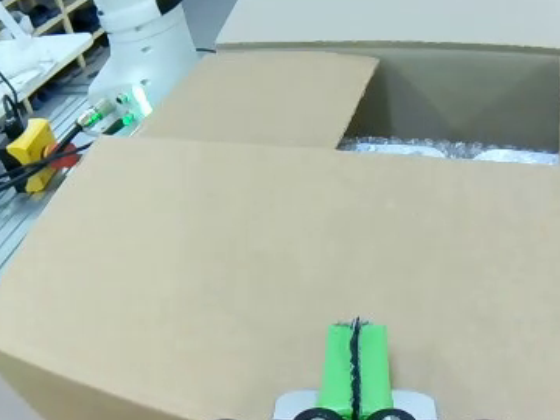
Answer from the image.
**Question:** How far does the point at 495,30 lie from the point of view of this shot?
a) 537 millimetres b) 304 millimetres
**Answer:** b

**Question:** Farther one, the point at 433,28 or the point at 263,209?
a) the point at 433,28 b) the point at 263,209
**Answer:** a

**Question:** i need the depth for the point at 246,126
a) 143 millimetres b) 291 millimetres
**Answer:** b

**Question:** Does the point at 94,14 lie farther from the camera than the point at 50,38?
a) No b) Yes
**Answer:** b

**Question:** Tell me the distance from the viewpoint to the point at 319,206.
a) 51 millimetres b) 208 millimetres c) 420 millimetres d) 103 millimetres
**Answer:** b

